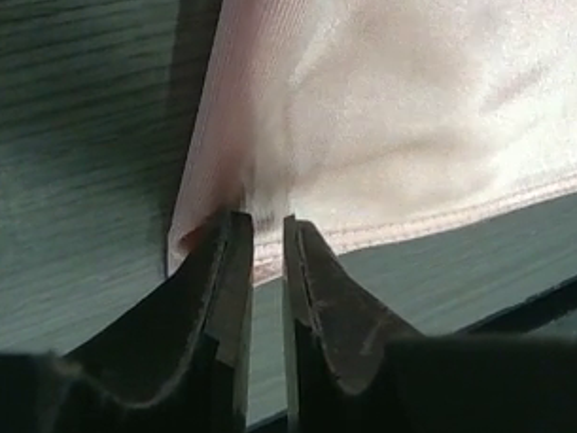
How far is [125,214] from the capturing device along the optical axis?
136mm

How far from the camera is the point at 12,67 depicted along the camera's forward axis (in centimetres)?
9.9

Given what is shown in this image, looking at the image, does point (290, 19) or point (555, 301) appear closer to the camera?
point (290, 19)

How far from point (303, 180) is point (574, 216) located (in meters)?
0.144

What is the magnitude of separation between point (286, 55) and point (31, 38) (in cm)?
4.1

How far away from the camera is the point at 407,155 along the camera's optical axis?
0.163 m

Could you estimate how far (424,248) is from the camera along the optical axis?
0.706 ft

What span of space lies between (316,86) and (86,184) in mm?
43

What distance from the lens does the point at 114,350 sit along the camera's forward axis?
81mm

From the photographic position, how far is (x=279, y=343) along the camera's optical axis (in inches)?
8.54

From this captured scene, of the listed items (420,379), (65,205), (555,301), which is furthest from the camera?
(555,301)

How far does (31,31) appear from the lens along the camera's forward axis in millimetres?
96

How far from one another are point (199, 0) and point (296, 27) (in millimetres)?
17

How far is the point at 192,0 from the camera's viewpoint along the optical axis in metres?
0.105

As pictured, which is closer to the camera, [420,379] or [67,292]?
[420,379]

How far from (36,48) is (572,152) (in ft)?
0.508

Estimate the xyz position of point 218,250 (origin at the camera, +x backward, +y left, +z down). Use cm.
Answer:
(-11.9, 1.1, 0.5)

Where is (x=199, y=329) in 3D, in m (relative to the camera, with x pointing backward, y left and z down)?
(-0.088, 0.010, 0.013)

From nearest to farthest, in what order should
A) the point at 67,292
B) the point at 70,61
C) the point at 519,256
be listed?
the point at 70,61, the point at 67,292, the point at 519,256

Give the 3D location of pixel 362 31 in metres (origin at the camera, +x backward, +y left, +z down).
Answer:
(-0.125, -0.013, -0.032)

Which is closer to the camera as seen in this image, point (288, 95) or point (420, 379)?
point (420, 379)

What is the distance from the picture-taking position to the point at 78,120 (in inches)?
4.44

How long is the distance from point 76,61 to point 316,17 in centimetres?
3.8
